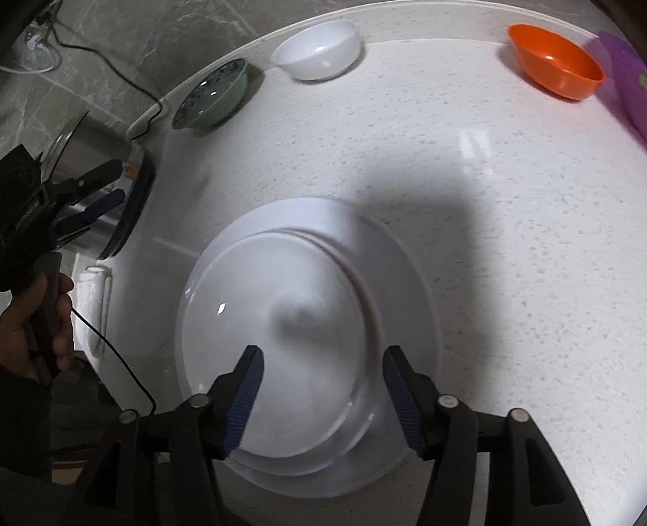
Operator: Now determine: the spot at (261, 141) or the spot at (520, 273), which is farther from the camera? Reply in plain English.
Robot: I'd go with the spot at (261, 141).
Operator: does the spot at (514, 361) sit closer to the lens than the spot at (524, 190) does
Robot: Yep.
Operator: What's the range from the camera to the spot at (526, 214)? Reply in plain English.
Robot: The camera is 13.0 centimetres from the spot at (526, 214).
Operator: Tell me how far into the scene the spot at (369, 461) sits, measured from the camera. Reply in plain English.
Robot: Close to 11.7 centimetres.
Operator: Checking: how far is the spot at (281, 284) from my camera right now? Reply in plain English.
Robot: Depth: 16.1 centimetres.
